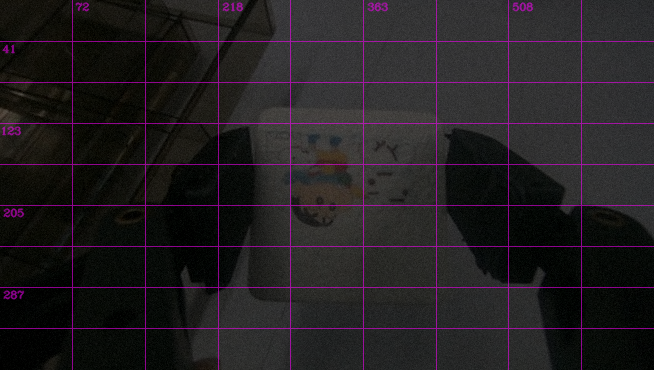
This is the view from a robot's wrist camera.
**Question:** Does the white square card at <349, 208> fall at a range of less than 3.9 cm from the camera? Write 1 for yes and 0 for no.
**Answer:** 0

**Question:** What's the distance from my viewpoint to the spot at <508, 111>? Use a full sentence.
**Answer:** Seen from the camera, the spot at <508, 111> lies at a depth of 20.4 cm.

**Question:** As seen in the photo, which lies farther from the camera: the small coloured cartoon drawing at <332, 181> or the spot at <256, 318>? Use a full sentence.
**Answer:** From the camera's viewpoint, the farther of the small coloured cartoon drawing at <332, 181> and the spot at <256, 318> is the spot at <256, 318>.

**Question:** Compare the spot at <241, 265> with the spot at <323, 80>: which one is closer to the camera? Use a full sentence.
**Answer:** Out of the spot at <241, 265> and the spot at <323, 80>, closest to the camera is the spot at <241, 265>.

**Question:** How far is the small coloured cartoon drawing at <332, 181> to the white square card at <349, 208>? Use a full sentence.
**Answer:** The distance separating the small coloured cartoon drawing at <332, 181> and the white square card at <349, 208> is roughly 0.9 cm.

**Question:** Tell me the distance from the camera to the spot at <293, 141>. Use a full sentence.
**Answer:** From where the picture was taken, the spot at <293, 141> is about 9.2 cm away.

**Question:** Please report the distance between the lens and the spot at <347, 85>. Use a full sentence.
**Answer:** From where the picture was taken, the spot at <347, 85> is about 21.5 cm away.

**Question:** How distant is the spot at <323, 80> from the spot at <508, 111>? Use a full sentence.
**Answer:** distance from the spot at <508, 111> to the spot at <323, 80> is roughly 11.7 cm

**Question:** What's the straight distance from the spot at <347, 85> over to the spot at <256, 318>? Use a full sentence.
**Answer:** The straight-line distance between the spot at <347, 85> and the spot at <256, 318> is 14.7 cm.

